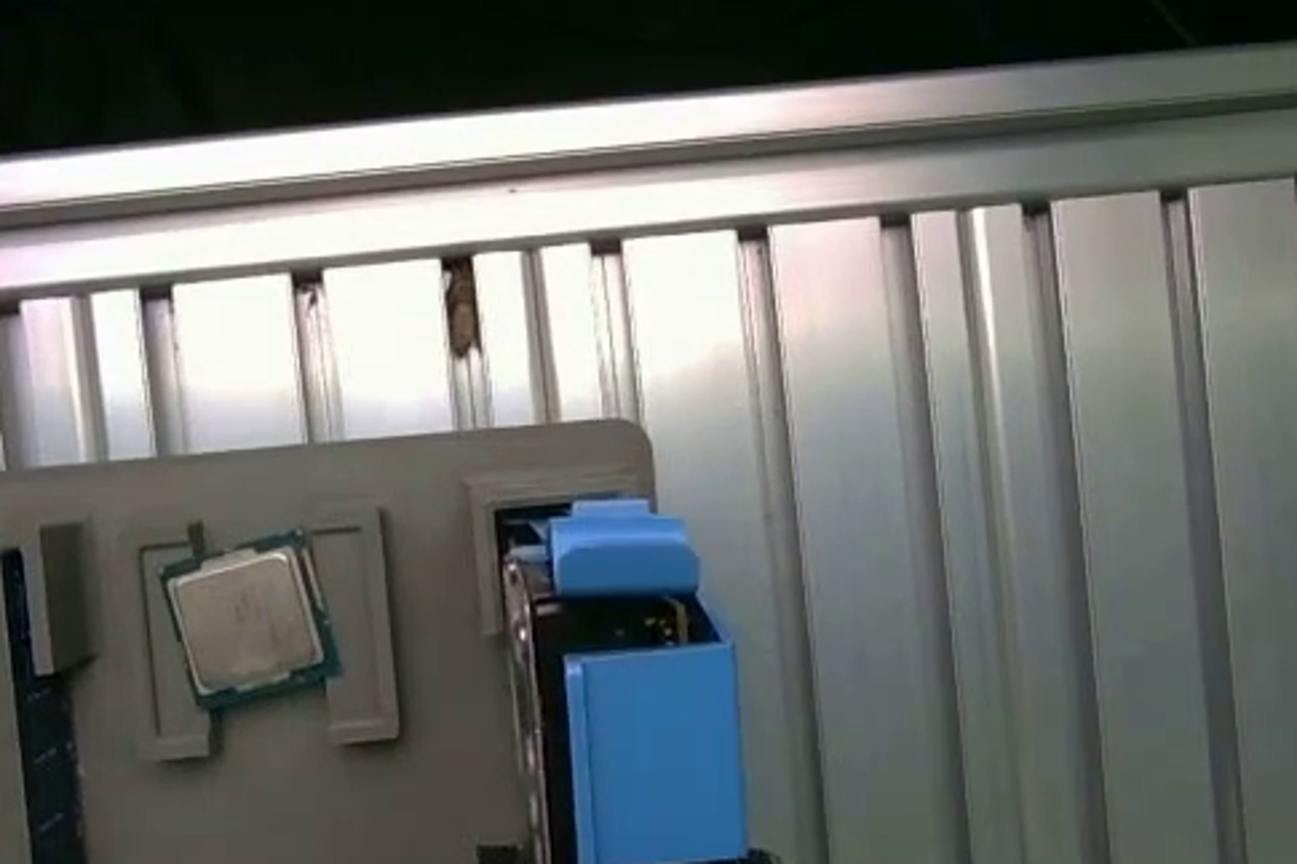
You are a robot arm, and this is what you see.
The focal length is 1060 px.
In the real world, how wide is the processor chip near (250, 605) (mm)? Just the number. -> 36
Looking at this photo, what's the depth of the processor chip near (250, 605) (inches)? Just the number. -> 10.2
